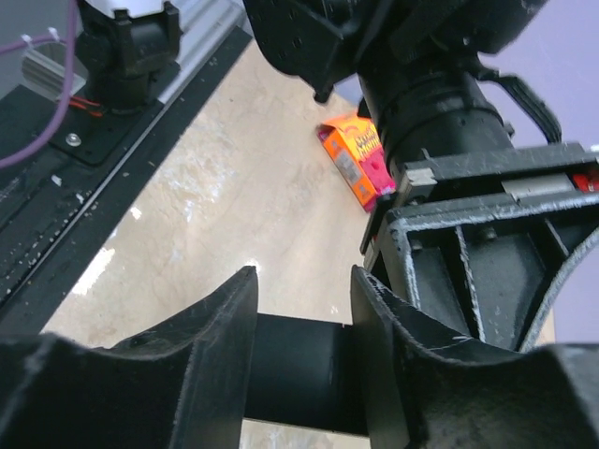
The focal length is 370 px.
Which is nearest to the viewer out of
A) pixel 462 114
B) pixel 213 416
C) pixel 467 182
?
pixel 213 416

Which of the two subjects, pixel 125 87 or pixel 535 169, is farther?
pixel 125 87

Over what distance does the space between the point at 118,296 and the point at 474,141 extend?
1.160 feet

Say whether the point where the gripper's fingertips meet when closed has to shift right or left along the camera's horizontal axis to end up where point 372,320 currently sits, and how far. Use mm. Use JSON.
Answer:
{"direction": "right", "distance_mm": 20}

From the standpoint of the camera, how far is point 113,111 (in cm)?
43.0

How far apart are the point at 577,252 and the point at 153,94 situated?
48.9 cm

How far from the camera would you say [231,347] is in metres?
0.101

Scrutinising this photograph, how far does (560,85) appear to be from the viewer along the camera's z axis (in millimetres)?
557

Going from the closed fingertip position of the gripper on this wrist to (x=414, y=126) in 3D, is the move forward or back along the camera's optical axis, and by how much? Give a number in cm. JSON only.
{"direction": "forward", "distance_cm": 2.2}

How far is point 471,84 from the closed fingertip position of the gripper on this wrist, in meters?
0.123

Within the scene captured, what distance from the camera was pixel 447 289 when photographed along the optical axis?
0.136 meters

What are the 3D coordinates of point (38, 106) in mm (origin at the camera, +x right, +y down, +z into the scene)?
(-296, -137, 401)

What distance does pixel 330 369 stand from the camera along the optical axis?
0.129 metres

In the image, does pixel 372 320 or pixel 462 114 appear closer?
pixel 372 320

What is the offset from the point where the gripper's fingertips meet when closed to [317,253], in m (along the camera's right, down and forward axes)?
(0.016, 0.013, 0.346)

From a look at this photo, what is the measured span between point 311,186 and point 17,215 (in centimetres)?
34.4

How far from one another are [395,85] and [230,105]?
39.3 centimetres

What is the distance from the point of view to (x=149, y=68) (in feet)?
1.228

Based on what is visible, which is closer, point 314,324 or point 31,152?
point 314,324

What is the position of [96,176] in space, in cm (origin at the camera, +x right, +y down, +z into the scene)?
(-23.2, -6.0, 40.4)

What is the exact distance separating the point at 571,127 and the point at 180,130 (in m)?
0.621

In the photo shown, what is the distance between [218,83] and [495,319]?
1.688ft

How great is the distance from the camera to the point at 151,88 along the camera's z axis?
472 mm

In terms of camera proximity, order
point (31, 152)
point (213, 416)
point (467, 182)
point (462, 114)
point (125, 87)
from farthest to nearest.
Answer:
point (125, 87)
point (31, 152)
point (462, 114)
point (467, 182)
point (213, 416)

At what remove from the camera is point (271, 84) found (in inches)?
22.97

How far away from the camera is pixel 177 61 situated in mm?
517

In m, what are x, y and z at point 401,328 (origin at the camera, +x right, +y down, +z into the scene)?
(0.021, 0.022, 0.083)
